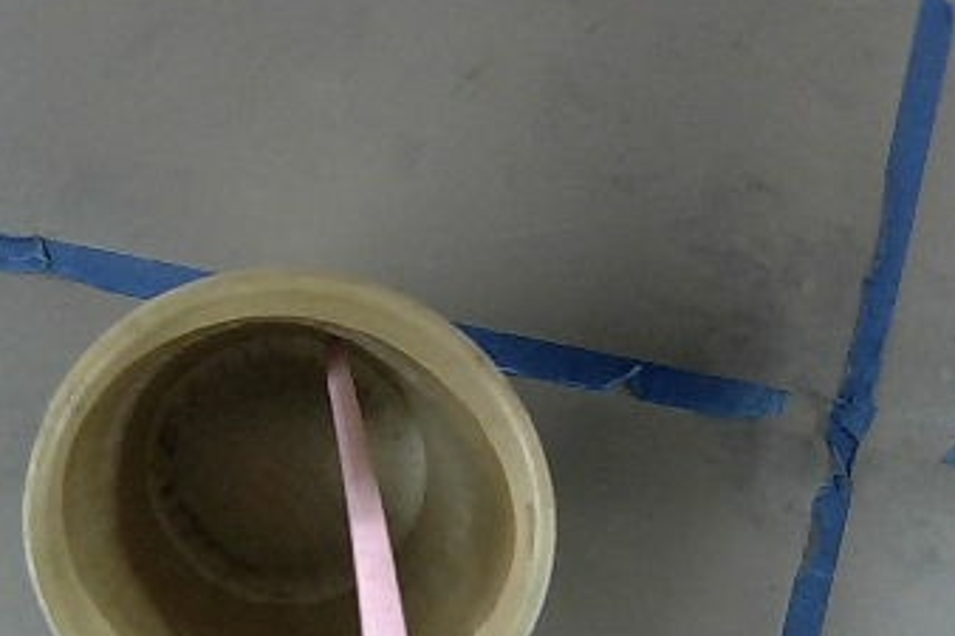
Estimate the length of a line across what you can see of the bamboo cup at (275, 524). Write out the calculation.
Physical span ≈ 8.7 cm
Edge pixels: (24, 524), (555, 524)
Span in the image = 555 - 24 = 531 px
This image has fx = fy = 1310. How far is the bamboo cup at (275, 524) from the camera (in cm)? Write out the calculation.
Depth = focal length · physical span / span in the image = 1310 · 8.7 / 531 = 21.5 cm
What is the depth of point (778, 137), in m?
0.332
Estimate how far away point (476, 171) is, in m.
0.329
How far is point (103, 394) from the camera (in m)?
0.215
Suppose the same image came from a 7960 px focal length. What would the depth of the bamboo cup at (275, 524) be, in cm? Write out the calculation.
Depth = focal length · physical span / span in the image = 7960 · 8.7 / 531 = 130.4 cm
